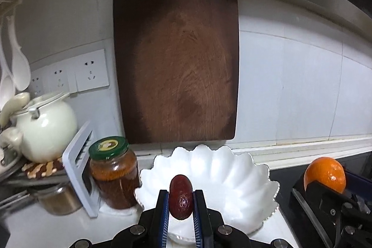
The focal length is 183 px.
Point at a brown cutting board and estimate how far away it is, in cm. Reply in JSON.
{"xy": [177, 65], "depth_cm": 35.6}
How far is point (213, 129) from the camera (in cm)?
42.9
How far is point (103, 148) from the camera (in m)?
0.331
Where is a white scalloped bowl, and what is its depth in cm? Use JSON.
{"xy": [239, 181], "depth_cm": 41.8}
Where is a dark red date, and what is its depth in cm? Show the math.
Position in the image: (180, 196)
Edge pixels: (169, 197), (193, 197)
Size in pixels = 193 - 169 = 24 px
Actual size: about 1.6 cm
Distance from the camera = focal length * actual size / size in pixels = 183 * 1.6 / 24 = 12.2 cm
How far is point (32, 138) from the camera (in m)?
0.269
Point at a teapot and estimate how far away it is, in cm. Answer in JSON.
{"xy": [44, 128], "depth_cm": 28.1}
